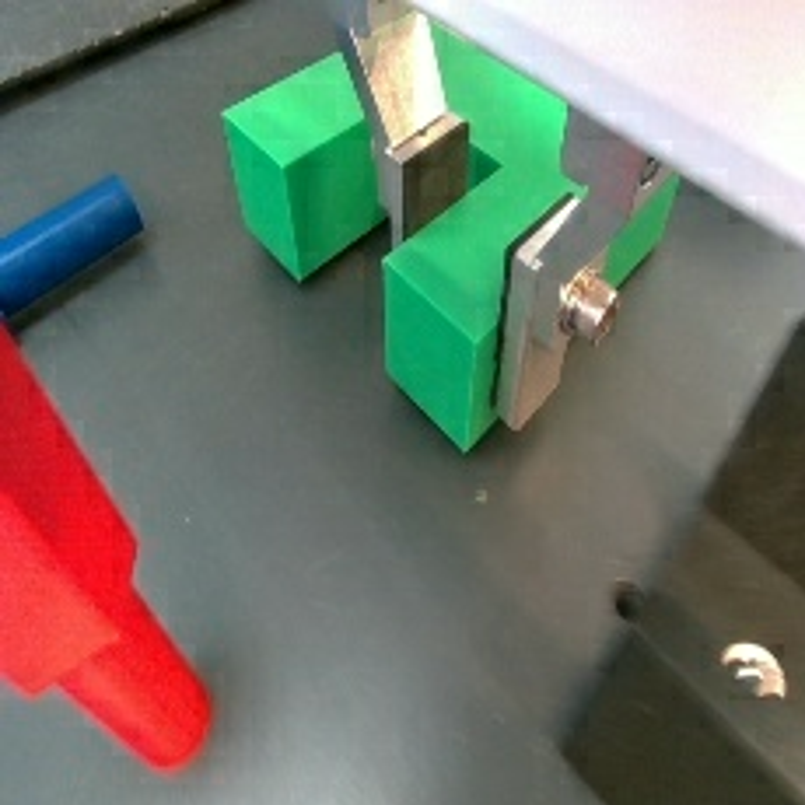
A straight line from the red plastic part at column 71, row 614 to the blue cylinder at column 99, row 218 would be 13.6cm long.
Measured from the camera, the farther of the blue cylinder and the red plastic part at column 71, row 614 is the blue cylinder.
